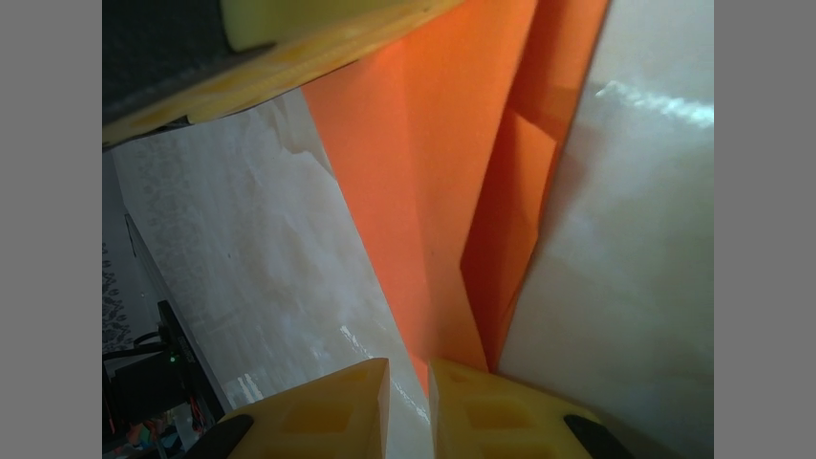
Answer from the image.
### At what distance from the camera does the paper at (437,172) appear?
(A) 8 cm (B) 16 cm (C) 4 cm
(A) 8 cm

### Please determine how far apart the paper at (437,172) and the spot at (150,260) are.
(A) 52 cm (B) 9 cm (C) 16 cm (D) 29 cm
(A) 52 cm

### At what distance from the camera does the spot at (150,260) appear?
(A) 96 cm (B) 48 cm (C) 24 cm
(B) 48 cm

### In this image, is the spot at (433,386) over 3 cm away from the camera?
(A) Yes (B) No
(A) Yes

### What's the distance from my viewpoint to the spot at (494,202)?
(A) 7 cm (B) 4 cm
(A) 7 cm

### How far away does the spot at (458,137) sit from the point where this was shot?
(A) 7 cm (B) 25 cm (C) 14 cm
(A) 7 cm

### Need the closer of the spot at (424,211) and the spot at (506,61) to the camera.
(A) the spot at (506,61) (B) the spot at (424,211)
(A) the spot at (506,61)

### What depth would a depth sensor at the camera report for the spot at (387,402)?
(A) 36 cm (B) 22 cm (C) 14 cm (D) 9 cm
(D) 9 cm

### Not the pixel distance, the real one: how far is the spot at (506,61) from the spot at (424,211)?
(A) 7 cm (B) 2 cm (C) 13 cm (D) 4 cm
(D) 4 cm

